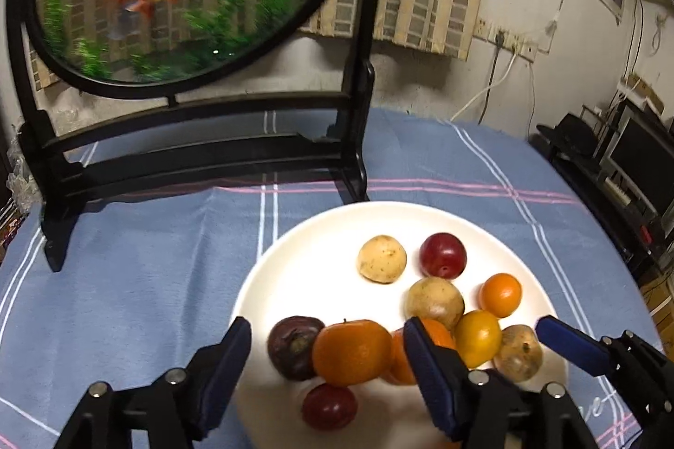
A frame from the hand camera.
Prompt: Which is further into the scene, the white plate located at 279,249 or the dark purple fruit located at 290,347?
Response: white plate

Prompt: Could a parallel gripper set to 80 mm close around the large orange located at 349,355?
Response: yes

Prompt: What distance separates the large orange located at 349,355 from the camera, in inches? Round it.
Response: 5

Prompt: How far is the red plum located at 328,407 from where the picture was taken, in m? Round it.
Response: 0.14

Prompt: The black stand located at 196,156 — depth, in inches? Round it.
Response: 10

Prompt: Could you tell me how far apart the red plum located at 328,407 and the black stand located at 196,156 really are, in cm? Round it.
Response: 25

